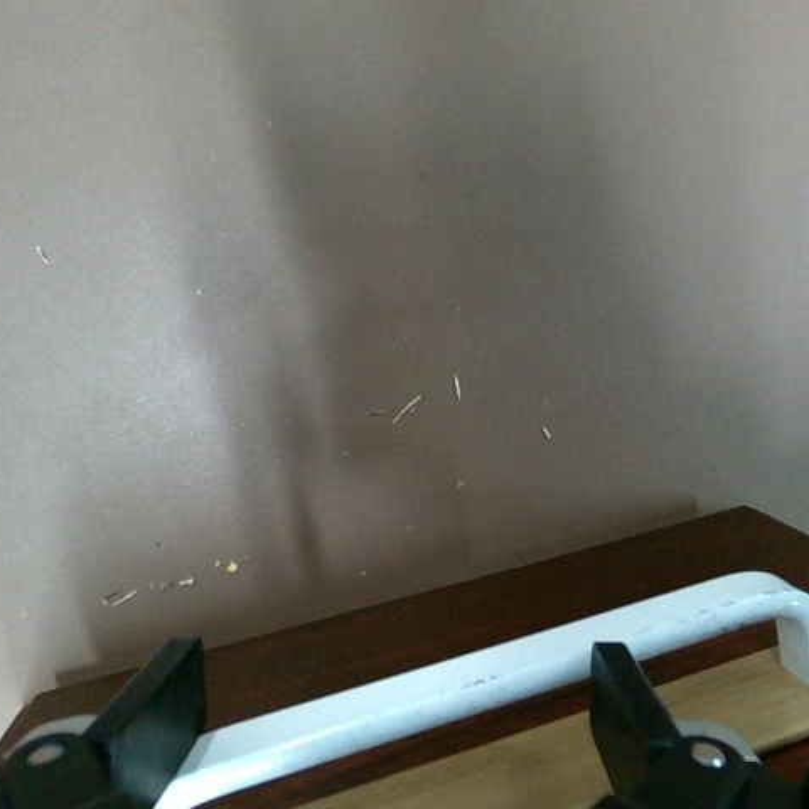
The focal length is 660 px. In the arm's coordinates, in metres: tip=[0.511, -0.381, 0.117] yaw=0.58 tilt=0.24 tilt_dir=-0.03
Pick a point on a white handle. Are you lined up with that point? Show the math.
White handle: at (255, 750)
Spot straight below the gripper: (356, 492)
Offset right in the image ~ -0.035 m
Offset up in the image ~ -0.011 m
Image right, in the arm's axes = (cos(yaw), sin(yaw)) = (cos(0.58), sin(0.58)) = (0.836, 0.548)
Image up, in the arm's axes = (-sin(yaw), cos(yaw)) = (-0.548, 0.836)
Move = offset right * image right + offset up * image up = -0.035 * (0.836, 0.548) + (-0.011) * (-0.548, 0.836) = (-0.023, -0.028) m
Goal = tip + move = (0.511, -0.381) + (-0.023, -0.028) = (0.488, -0.409) m
Distance to move = sqrt((-0.023)**2 + (-0.028)**2) = 0.036 m
Lined up (within 0.02 m)? 0.036 >= 0.02, so no
